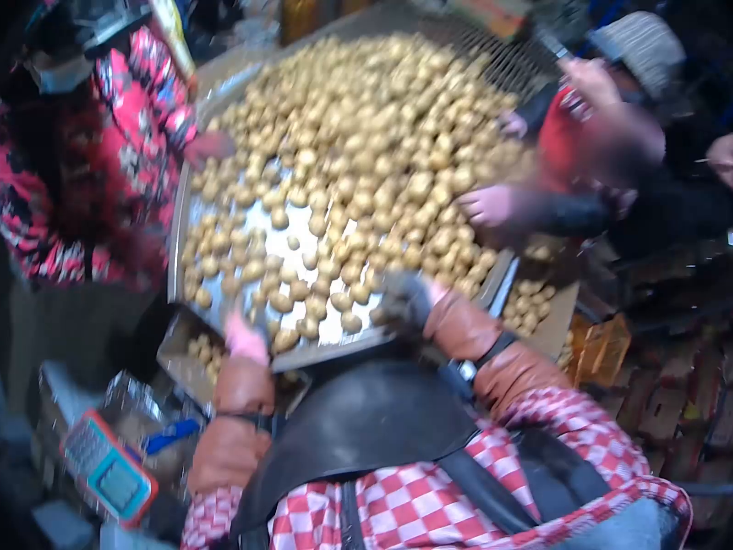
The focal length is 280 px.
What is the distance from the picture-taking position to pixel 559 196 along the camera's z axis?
0.509 meters

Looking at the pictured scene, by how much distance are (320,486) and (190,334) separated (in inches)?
32.04

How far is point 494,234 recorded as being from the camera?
646 millimetres

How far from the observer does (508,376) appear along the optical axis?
1.149 ft

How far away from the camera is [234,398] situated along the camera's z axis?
15.33 inches

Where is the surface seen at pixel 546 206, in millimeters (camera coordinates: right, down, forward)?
(405, -155, 528)

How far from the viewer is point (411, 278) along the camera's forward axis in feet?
1.562

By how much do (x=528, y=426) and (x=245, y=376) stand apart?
0.414 m

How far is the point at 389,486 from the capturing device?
0.154 metres

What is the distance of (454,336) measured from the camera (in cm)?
40.8

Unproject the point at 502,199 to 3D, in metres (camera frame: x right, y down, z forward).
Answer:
(0.306, -0.173, 0.569)

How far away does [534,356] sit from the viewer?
0.355 m

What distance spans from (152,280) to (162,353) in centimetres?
21.7

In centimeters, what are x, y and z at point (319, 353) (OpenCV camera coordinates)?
(-9.9, 16.4, 57.4)

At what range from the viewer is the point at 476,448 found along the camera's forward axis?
0.177 metres

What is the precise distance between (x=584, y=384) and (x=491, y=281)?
2.119 ft

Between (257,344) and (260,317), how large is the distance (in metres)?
0.064
